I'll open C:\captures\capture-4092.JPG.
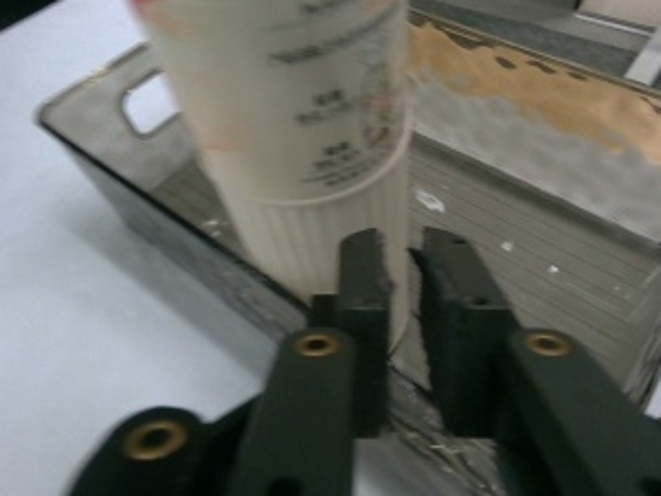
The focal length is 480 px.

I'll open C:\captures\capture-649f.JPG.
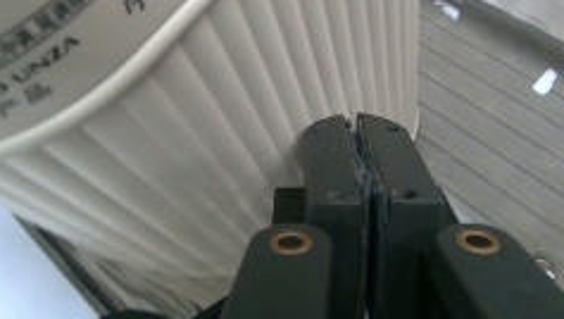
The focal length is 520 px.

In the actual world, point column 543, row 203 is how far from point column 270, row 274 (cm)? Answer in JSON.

{"result_cm": 12.3}

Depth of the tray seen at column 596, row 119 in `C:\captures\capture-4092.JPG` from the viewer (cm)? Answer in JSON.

{"result_cm": 20.0}

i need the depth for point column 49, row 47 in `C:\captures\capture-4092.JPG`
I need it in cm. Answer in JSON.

{"result_cm": 39.3}

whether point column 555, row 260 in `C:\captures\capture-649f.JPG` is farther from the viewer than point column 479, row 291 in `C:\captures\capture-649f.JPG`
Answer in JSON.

{"result": true}

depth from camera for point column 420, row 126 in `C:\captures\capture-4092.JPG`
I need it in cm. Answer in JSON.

{"result_cm": 27.9}

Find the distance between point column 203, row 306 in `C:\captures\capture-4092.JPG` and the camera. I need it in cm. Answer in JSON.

{"result_cm": 23.7}

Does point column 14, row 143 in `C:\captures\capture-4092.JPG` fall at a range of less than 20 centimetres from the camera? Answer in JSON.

{"result": false}

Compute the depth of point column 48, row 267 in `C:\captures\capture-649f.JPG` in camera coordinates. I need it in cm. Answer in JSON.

{"result_cm": 18.2}

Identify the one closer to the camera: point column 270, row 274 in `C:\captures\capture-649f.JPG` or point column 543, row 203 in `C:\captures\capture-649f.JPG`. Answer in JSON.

{"result": "point column 270, row 274 in `C:\\captures\\capture-649f.JPG`"}

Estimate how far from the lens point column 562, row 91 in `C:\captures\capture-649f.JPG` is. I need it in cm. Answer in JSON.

{"result_cm": 16.9}

